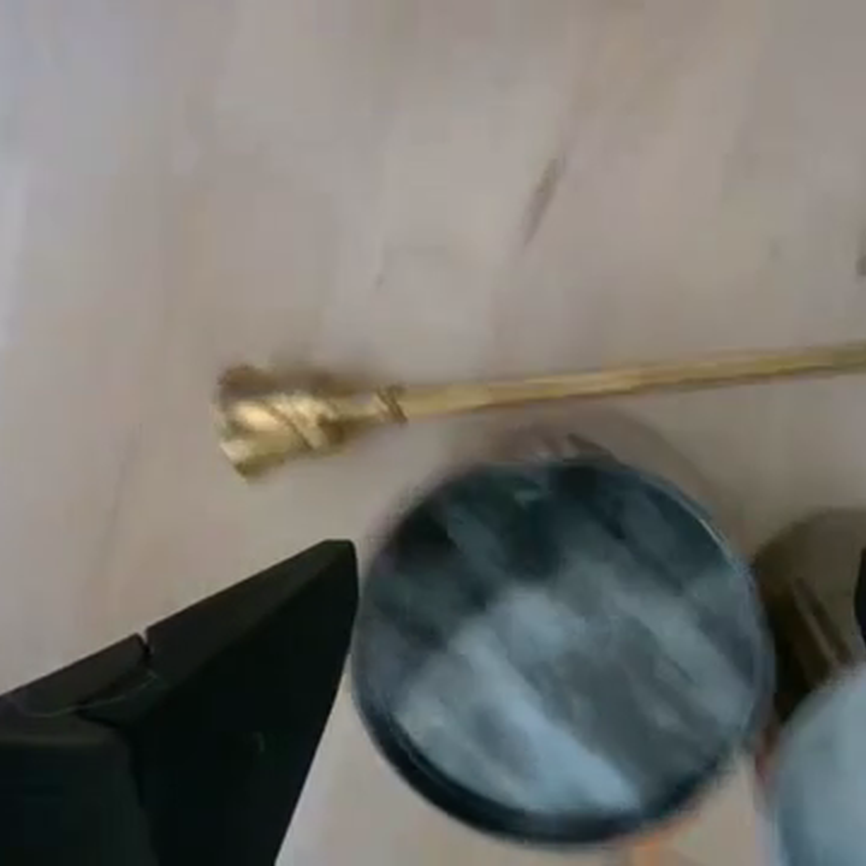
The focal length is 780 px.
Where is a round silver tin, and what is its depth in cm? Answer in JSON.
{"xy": [561, 648], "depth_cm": 14.6}
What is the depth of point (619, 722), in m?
0.147
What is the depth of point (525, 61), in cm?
21.0
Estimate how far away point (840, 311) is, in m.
0.214
